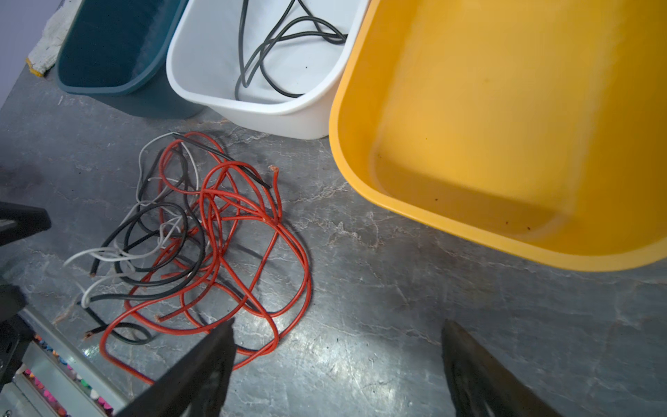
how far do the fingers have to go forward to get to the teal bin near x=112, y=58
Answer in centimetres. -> Something like 26.5 centimetres.
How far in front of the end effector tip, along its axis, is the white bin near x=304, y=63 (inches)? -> Around 8.1 inches forward.
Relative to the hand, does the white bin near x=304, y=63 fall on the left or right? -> It's left for the white bin near x=304, y=63.
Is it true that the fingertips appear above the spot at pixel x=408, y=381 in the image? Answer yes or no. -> Yes.
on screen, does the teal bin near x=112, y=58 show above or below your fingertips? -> In the picture, the teal bin near x=112, y=58 is above the fingertips.
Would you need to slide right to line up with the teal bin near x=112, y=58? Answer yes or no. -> no
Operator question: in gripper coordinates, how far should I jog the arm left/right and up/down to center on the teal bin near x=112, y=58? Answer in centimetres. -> It's 26.8 centimetres left and 10.4 centimetres up.
